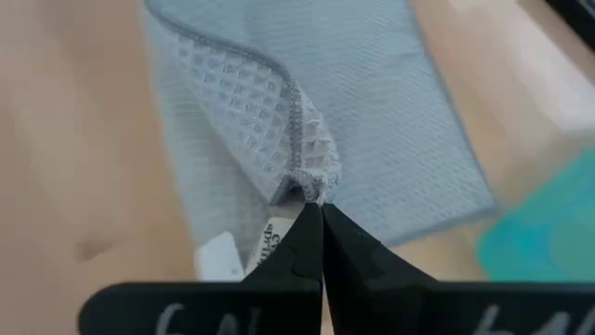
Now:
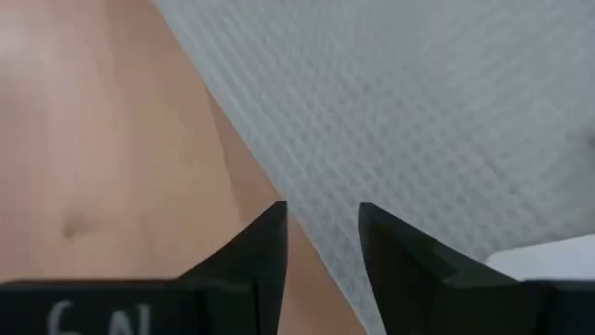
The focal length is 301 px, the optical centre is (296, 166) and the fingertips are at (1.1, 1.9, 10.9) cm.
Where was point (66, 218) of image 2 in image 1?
[79, 241]
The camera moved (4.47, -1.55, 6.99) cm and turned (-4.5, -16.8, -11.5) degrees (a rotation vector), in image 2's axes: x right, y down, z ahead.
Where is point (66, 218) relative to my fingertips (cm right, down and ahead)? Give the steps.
Same point in image 1: (79, 241)
Lens distortion: small
Without the rotation = (79, 241) rotated by (4.5, 16.8, 11.5) degrees = (187, 178)
Shift in x = 187 - 66 = 121 px
Pixels from centre = 187 - 296 = -109 px
Depth = (focal length * move right - pixels from centre * move ahead) / shift = (301 * 4.47 - (-109) * 6.99) / 121 = (1345.47 - (-761.91)) / 121 = 2107.38 / 121 = 17.4 cm
Right of the camera: about -13.5 cm
Down from the camera: about 3.0 cm
Offset = (right, down, depth) - fingertips = (-13.5, 3.0, 17.4) - (1.1, 1.9, 10.9) = (-14.6, 1.1, 6.5) cm
If I closed now, would that point be between the fingertips? no
